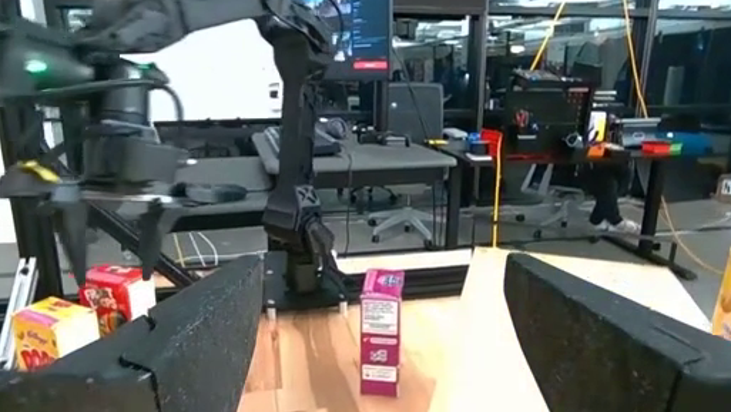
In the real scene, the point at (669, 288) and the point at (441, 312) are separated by 31.6 cm, point to point.
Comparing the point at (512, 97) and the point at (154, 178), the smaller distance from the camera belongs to the point at (154, 178).
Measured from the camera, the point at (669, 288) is 45.1 cm away.
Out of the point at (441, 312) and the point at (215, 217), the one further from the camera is the point at (215, 217).
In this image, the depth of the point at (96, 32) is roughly 41.3 cm.
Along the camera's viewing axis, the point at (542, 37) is 373.5 cm out.
